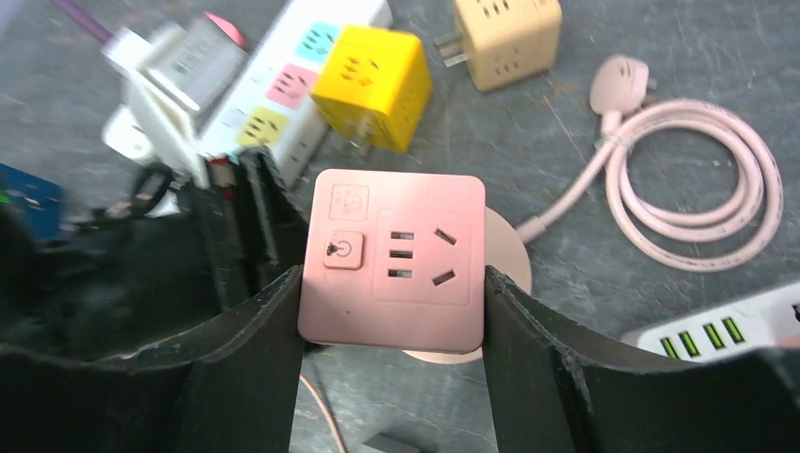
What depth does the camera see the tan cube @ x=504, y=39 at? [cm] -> 25.5 centimeters
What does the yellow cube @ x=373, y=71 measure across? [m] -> 0.078 meters
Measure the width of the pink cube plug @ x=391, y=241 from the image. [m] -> 0.057 meters
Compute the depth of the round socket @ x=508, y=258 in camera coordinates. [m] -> 0.237 meters
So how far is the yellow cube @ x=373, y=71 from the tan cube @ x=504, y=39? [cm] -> 8.5 centimeters
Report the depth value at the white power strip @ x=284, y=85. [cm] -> 31.2 centimeters
